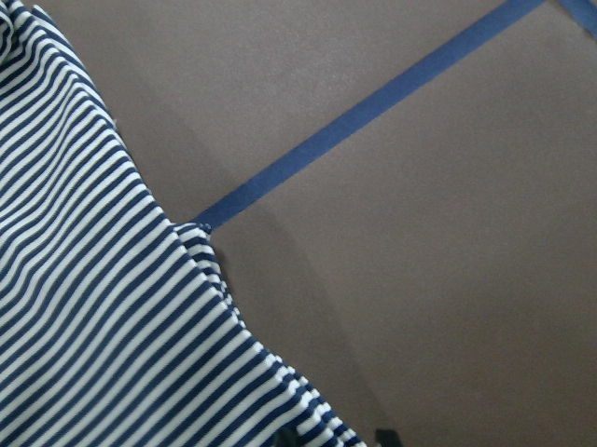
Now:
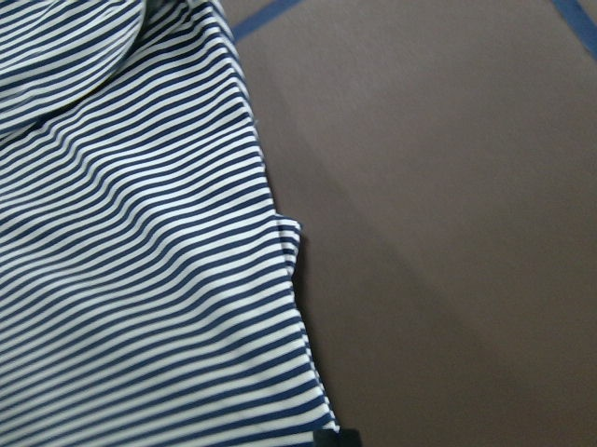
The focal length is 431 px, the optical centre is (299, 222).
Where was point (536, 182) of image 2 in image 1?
out of view
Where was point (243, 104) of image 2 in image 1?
moved
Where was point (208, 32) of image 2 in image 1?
moved
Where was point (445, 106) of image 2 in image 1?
[571, 288]
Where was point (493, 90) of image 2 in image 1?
out of view
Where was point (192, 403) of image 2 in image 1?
out of view
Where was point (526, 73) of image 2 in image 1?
out of view
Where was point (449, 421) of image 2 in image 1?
out of view
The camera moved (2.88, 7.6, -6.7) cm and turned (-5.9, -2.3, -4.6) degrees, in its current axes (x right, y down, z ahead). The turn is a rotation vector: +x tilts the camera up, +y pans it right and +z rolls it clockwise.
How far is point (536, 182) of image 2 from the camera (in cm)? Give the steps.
Match in image 1: out of view, so can't triangulate
Depth ≈ 20.9 cm
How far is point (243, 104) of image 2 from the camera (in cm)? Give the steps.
Match in image 1: it moved, so can't triangulate
Depth ≈ 23.3 cm
